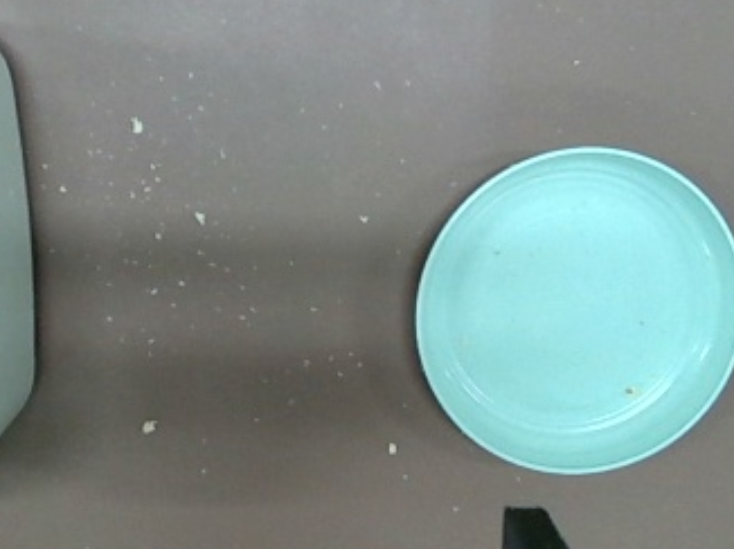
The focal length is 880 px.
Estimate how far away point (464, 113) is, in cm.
52.1
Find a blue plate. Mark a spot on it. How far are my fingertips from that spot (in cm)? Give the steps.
Where the fingertips would meet: at (247, 526), depth ~ 16.4 cm
Blue plate: at (582, 286), depth ~ 53.2 cm
Forward = object depth - fingertip depth = 53.2 - 16.4 = 36.8 cm
Right of the fingertips ~ 18.1 cm
Down from the fingertips ~ -0.7 cm
Total distance = sqrt(forward**2 + right**2 + down**2) = sqrt(36.8**2 + 18.1**2 + (-0.7)**2) = 41.0 cm
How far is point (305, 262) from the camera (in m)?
0.528
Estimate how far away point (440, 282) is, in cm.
52.1
